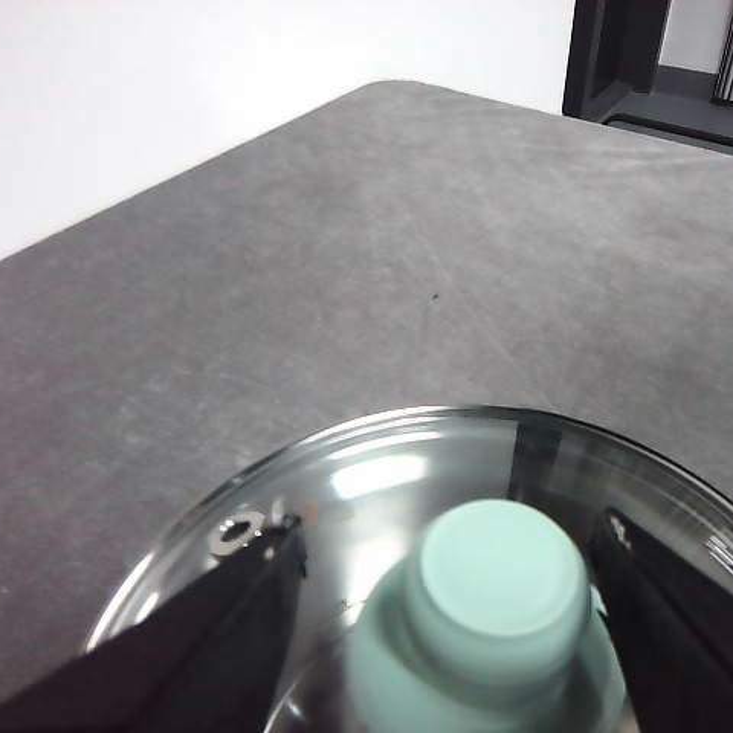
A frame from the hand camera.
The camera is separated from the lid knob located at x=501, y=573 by 11.0 cm.
